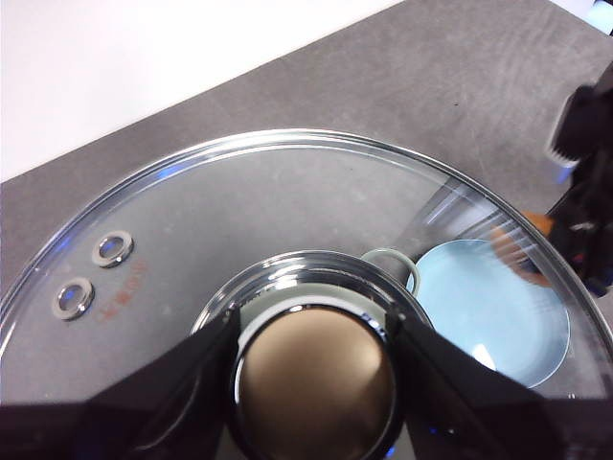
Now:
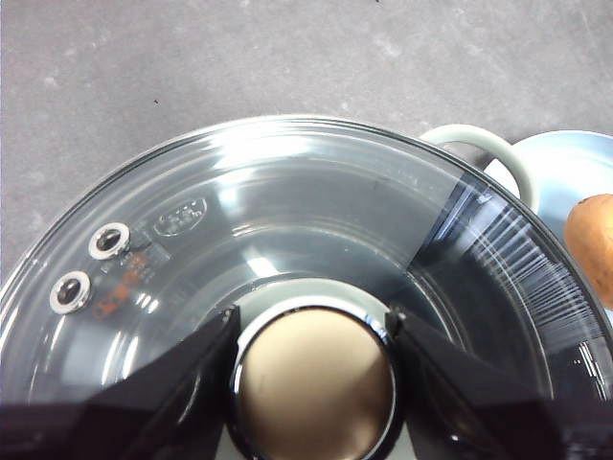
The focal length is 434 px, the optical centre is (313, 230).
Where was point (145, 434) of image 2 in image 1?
on the gripper
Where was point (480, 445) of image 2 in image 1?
on the gripper
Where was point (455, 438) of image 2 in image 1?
on the gripper
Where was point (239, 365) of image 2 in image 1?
moved
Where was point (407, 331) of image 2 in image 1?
on the gripper
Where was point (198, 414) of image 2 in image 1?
on the gripper
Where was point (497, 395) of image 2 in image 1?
on the gripper
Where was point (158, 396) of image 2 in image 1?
on the gripper
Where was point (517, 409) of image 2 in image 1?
on the gripper
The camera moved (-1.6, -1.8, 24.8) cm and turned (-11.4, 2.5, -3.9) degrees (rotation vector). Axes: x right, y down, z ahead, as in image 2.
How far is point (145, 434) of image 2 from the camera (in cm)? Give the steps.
Match in image 1: it moves with the camera, so can't triangulate
Estimated depth ≈ 7.0 cm
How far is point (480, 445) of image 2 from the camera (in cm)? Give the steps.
Match in image 1: it moves with the camera, so can't triangulate
Estimated depth ≈ 7.3 cm
